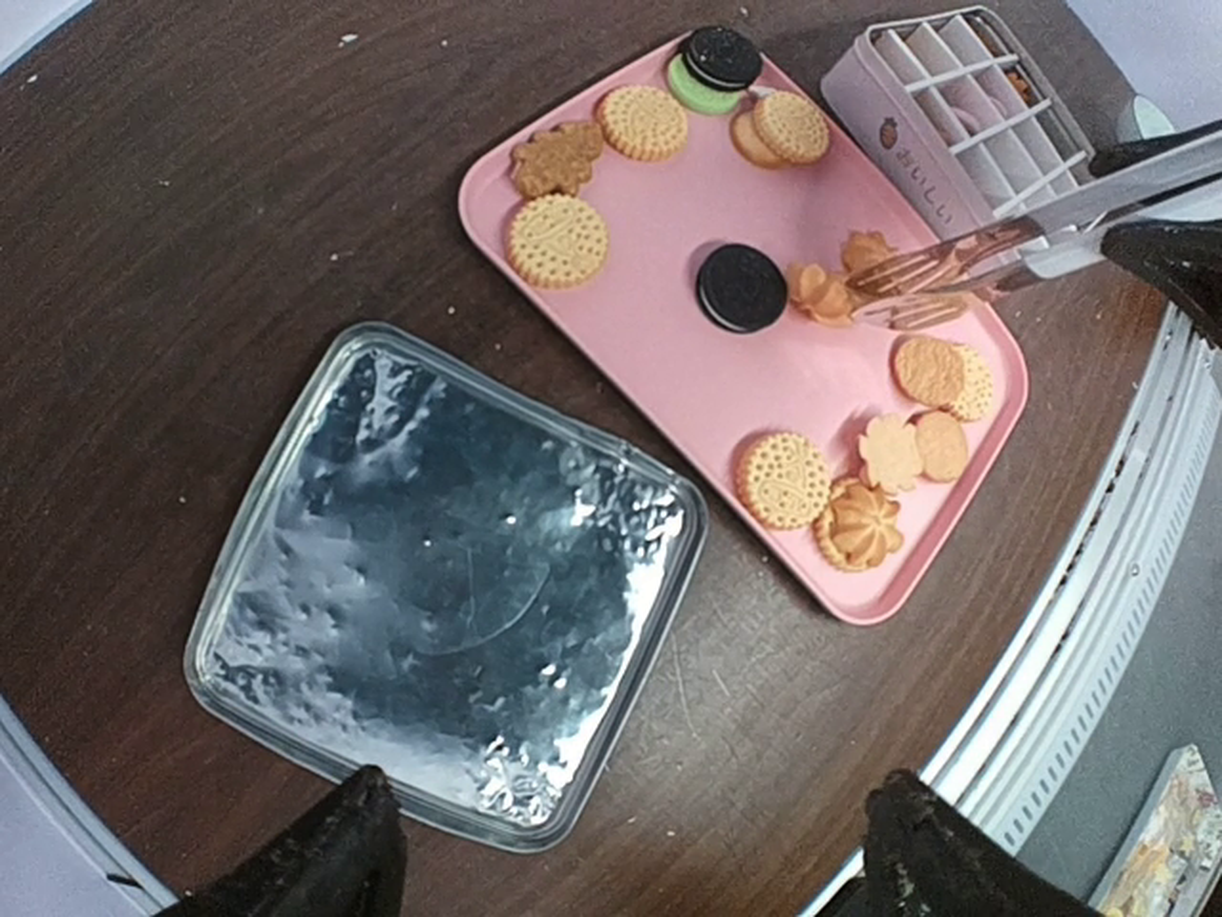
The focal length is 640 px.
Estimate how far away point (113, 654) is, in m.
0.219
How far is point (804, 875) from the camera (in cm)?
29.4
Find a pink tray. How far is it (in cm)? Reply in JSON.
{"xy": [640, 306], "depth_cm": 29.9}
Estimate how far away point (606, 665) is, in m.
0.278
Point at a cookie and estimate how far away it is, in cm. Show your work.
Pixel: (560, 239)
Edge pixels: (506, 241), (608, 241)
Apparent size = 608 − 506 = 102 px
Real size ≈ 4.7 cm
Depth = focal length × real size / apparent size = 640 × 4.7 / 102 = 29.5 cm
